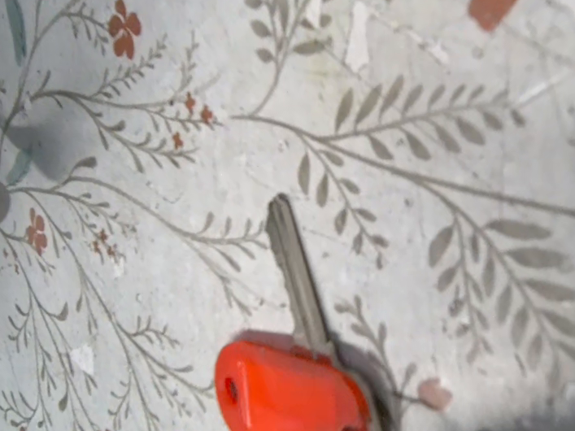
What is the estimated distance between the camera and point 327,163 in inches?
3.98

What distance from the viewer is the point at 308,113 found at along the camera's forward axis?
0.103 m

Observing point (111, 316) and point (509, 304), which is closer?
point (509, 304)

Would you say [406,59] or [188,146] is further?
[188,146]

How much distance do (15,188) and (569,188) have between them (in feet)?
0.649

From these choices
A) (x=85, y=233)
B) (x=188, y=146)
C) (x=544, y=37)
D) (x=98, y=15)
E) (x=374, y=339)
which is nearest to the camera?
(x=544, y=37)

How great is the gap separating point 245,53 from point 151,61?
3.5cm

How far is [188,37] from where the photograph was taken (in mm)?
128

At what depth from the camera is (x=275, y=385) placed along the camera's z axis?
0.112m

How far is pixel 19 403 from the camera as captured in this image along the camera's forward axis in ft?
0.812

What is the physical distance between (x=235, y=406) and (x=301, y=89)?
0.065 m

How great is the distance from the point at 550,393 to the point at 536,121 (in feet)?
0.121

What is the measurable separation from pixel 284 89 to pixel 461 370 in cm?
5.8

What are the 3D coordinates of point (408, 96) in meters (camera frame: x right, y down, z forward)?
(0.020, -0.018, 0.085)

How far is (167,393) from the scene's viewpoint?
157 mm

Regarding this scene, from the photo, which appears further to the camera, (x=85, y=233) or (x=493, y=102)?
(x=85, y=233)

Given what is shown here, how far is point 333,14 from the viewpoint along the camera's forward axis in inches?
3.74

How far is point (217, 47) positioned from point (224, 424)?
82 mm

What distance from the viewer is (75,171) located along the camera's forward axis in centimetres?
18.0

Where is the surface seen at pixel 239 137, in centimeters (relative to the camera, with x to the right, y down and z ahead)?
(-0.9, -1.5, 11.9)

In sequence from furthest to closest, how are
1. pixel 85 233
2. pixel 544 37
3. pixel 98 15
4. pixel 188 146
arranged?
pixel 85 233
pixel 98 15
pixel 188 146
pixel 544 37

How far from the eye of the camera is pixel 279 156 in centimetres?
11.0

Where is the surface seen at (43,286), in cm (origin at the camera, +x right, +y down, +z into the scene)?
(-8.0, 2.3, 21.0)
